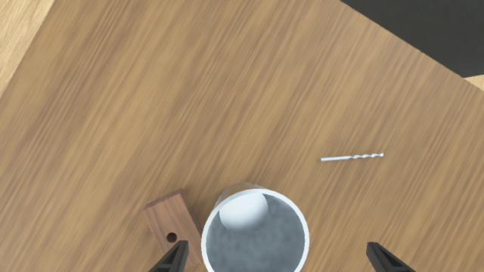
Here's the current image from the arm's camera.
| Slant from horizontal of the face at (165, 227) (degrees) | 0 degrees |
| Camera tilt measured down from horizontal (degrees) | 84 degrees |
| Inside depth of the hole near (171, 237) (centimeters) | 1.6 cm |
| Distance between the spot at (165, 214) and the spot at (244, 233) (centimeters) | 7.7 cm |
